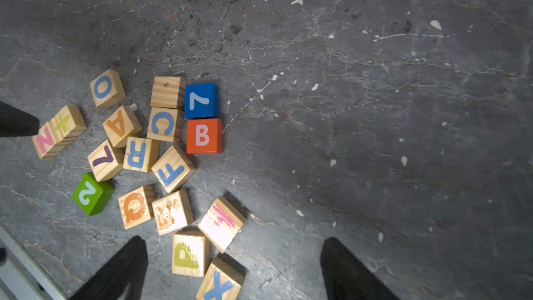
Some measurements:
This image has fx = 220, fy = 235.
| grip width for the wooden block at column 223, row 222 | 3.0 cm |
